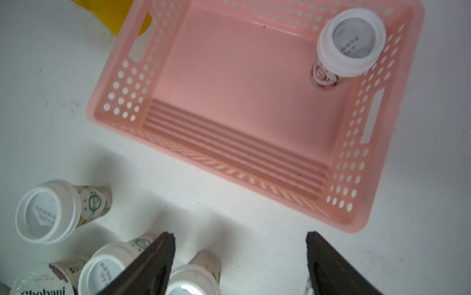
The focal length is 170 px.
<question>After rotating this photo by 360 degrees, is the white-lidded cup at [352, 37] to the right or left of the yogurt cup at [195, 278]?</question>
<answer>right</answer>
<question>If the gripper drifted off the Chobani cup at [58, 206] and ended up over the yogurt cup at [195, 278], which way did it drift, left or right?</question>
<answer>right</answer>
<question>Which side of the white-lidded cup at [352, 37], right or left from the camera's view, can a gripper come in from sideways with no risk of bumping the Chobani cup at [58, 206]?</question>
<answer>right</answer>
